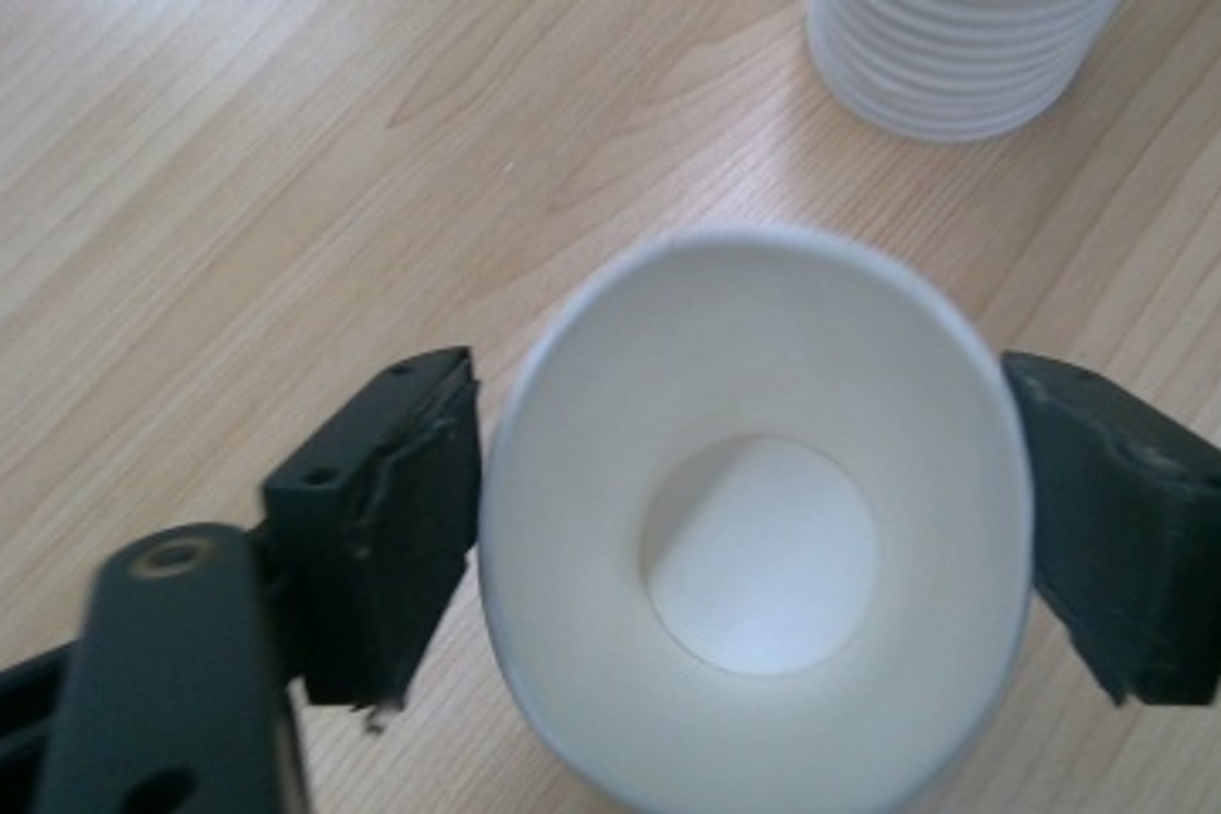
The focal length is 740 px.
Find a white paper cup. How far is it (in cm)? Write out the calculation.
Pixel: (944, 69)
Endpoints: (819, 71), (1076, 71)
Size in the image = 1076 - 819 = 257 px
Actual size ≈ 6.2 cm
Distance = focal length * actual size / size in the image = 740 * 6.2 / 257 = 17.9 cm
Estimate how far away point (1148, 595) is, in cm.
7.2
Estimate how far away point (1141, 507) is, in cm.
7.3
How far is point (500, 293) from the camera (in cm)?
19.0
